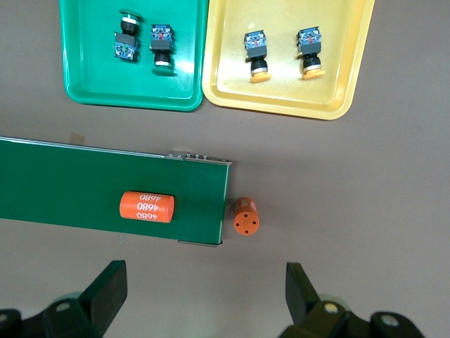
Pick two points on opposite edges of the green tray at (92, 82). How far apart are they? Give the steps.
True span ≈ 25.0 cm
Edge pixels: (62, 55), (203, 55)
Span in the image = 203 − 62 = 141 px
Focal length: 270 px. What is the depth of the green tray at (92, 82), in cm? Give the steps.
Distance = focal length × true span / span in the image = 270 × 25.0 / 141 = 47.9 cm
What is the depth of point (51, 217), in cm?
49.7
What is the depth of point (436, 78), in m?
0.485
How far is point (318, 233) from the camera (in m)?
0.562
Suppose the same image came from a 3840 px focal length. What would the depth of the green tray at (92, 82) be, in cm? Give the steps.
Distance = focal length × true span / span in the image = 3840 × 25.0 / 141 = 680.9 cm
